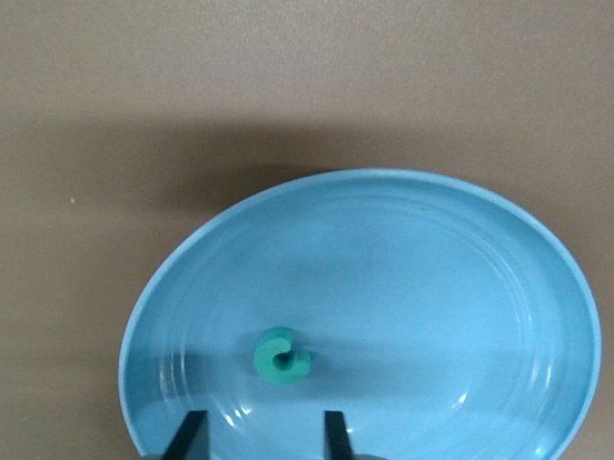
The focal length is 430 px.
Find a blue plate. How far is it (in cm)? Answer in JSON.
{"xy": [442, 311], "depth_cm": 18.5}
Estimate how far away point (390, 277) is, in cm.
17.8
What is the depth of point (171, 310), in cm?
17.2
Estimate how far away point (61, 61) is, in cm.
14.5
